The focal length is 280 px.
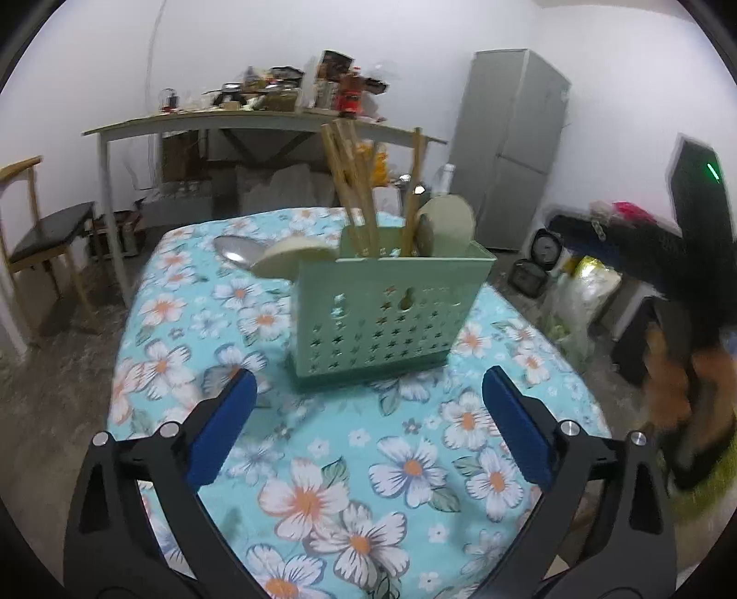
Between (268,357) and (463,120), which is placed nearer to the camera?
(268,357)

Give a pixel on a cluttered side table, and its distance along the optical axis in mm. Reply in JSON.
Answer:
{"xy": [258, 125], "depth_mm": 669}

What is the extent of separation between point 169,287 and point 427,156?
90.48 inches

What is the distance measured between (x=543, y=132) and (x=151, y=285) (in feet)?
7.87

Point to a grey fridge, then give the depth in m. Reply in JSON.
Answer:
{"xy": [516, 143], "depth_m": 1.610}

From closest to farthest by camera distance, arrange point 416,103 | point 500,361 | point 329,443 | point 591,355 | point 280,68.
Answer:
point 329,443
point 500,361
point 591,355
point 280,68
point 416,103

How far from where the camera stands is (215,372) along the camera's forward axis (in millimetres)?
241

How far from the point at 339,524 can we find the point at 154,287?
0.36 m

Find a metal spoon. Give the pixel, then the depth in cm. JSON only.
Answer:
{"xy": [237, 251], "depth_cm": 18.0}

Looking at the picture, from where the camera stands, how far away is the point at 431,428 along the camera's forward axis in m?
0.24

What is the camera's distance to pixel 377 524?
0.16m

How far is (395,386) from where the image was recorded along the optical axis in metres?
0.28

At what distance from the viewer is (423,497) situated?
0.18 meters

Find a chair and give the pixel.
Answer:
(46, 235)

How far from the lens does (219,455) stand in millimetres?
71

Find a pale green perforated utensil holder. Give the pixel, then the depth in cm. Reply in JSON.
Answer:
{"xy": [385, 314], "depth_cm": 23.7}

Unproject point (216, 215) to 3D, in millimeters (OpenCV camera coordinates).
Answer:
(-625, -312, 996)

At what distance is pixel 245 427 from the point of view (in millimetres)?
206

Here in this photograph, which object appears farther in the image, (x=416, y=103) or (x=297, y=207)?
(x=416, y=103)

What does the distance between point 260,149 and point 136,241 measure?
3.072 feet

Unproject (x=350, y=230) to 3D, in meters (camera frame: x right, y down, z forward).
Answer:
(-0.017, -0.055, 0.247)

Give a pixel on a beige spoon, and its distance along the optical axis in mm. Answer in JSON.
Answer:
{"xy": [447, 224], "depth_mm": 265}

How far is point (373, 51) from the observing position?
152.9cm
